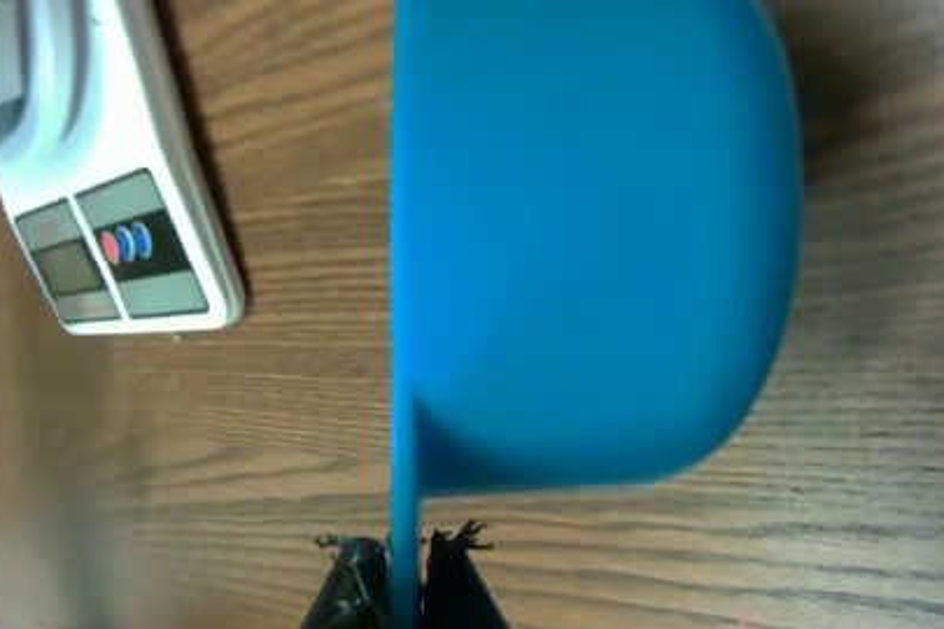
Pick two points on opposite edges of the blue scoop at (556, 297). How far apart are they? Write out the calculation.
Real size ~ 4.7 cm
Endpoints: (392, 297), (791, 297)
Size in pixels = 791 - 392 = 399 px
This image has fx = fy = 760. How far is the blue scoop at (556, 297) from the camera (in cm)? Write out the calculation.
Depth = focal length * real size / size in pixels = 760 * 4.7 / 399 = 9.0 cm
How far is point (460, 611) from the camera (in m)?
0.07
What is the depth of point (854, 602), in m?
0.16
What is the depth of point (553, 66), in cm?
8.5
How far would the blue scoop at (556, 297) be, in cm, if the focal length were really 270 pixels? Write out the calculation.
Depth = focal length * real size / size in pixels = 270 * 4.7 / 399 = 3.2 cm
